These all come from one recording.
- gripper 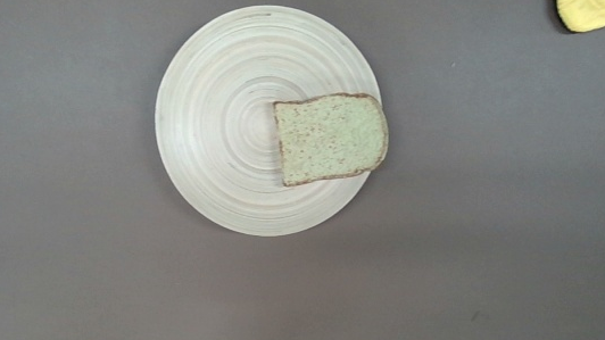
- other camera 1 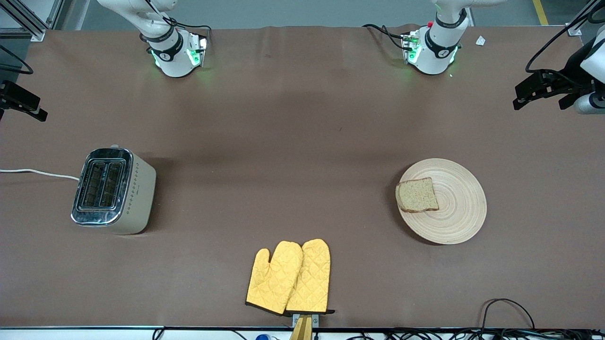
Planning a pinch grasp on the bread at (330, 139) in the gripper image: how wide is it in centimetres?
My estimate is 14.3 centimetres.
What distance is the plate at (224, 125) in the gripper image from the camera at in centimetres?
I'd estimate 61.6 centimetres.
